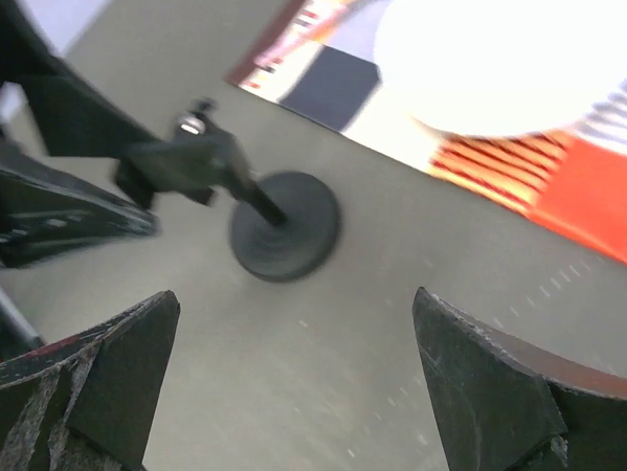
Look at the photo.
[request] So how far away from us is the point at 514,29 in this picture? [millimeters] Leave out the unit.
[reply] 385
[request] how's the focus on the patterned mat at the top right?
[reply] Soft, slightly blurry
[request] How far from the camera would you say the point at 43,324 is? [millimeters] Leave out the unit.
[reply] 448
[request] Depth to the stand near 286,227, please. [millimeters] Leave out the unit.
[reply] 391
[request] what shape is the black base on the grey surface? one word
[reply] Round
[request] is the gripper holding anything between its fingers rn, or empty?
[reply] Looks empty, fingers apart
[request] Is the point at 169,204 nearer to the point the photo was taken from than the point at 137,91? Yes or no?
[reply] yes
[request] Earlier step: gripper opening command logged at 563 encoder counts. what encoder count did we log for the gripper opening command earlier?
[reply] The gripper opening command was logged at 563 encoder counts.
